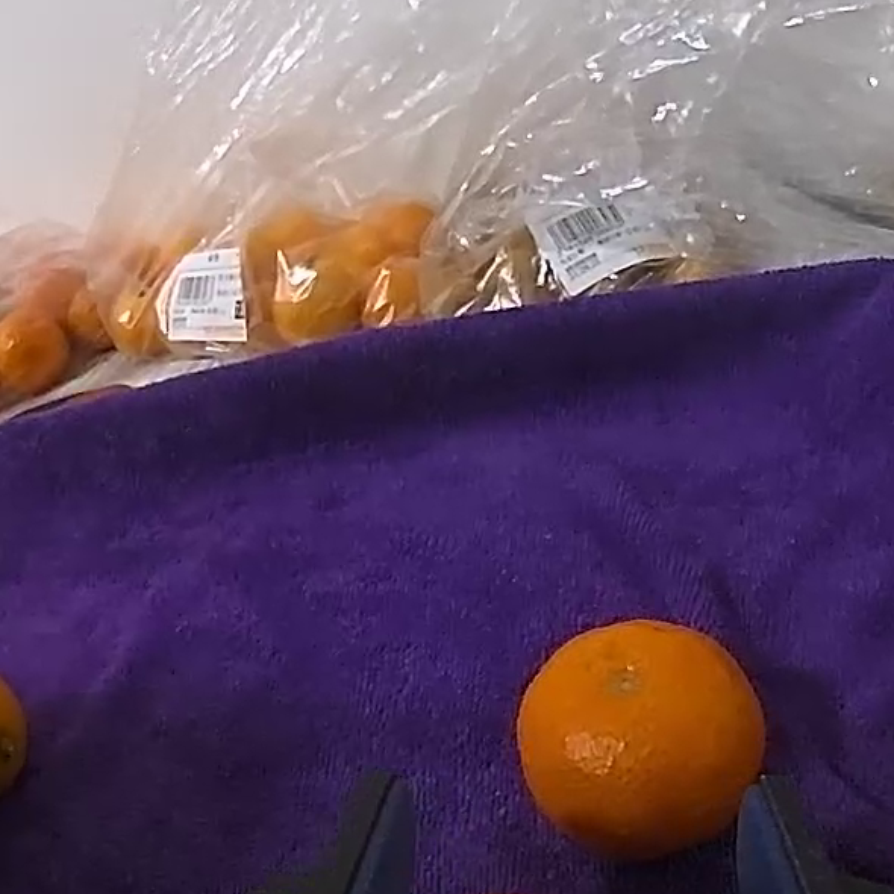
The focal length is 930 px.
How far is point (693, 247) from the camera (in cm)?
26.8
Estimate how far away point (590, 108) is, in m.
0.271
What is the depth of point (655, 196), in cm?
27.0
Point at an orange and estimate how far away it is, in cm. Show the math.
Pixel: (637, 729)
Opposite edges: (524, 774), (760, 703)
Span in pixels = √((760 - 524)² + (774 - 703)²) = 246 px
Actual span ≈ 3.9 cm
Distance from the camera = focal length × actual span / span in pixels = 930 × 3.9 / 246 = 14.7 cm
